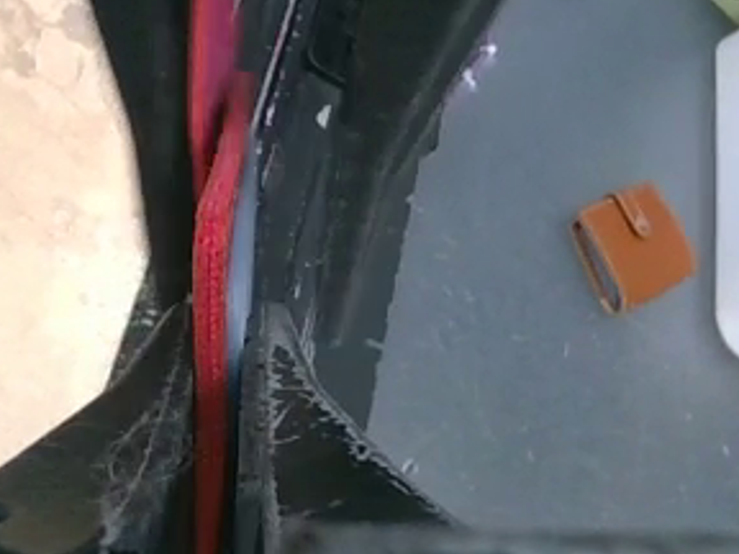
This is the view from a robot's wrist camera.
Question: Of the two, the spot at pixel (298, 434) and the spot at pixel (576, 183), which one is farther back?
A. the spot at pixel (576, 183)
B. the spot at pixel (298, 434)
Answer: A

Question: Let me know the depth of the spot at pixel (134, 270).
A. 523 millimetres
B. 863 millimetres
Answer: A

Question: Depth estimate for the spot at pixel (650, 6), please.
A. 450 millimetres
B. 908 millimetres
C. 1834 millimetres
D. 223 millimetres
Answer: B

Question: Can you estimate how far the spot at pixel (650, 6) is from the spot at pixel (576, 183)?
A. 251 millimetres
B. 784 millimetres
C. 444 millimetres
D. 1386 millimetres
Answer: A

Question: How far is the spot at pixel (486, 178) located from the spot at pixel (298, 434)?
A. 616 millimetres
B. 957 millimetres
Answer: A

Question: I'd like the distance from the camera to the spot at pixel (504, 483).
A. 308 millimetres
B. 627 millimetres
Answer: B

